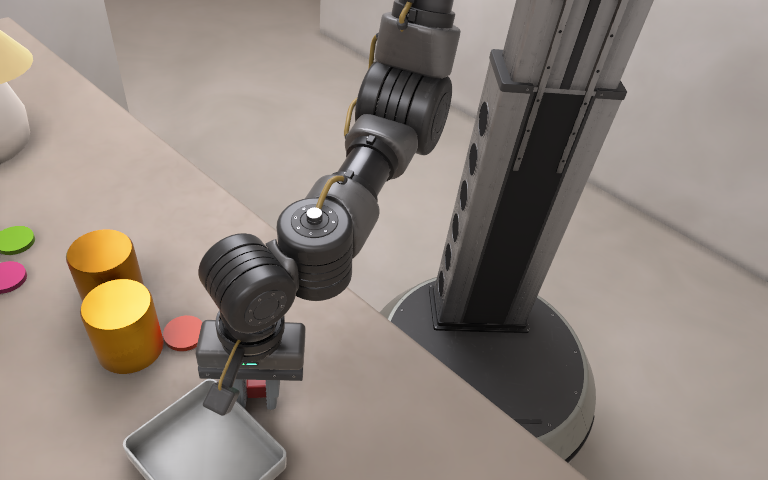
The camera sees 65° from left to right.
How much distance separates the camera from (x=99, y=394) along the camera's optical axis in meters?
0.725

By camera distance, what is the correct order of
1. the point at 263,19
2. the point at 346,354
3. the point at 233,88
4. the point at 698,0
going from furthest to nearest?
the point at 263,19 > the point at 233,88 > the point at 698,0 > the point at 346,354

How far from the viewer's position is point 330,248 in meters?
0.569

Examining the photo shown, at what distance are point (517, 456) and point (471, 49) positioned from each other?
6.472 feet

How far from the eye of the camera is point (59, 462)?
0.663 metres

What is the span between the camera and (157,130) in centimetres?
228.2

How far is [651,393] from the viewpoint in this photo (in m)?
1.669

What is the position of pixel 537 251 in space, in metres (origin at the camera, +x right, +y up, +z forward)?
(0.320, -0.024, 1.265)

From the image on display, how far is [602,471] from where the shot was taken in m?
1.491

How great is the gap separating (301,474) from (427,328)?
2.543 ft

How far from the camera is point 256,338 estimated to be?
0.590m

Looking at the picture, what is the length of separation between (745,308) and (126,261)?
1894mm

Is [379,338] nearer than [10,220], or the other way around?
[379,338]

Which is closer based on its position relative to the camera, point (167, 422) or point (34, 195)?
point (167, 422)

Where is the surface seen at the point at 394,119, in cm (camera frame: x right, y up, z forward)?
(1.2, 14.0, 70.4)

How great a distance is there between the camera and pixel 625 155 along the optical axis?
216.7 centimetres

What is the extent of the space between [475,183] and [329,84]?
1658 millimetres

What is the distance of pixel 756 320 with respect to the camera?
1.902 m

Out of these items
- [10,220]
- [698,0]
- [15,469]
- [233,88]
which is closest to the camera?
[15,469]

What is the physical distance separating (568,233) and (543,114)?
115.6cm

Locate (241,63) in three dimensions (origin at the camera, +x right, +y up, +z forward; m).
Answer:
(-0.631, 0.782, 2.687)

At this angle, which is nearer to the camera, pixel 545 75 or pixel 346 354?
pixel 346 354

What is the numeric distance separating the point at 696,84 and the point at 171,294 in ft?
5.696
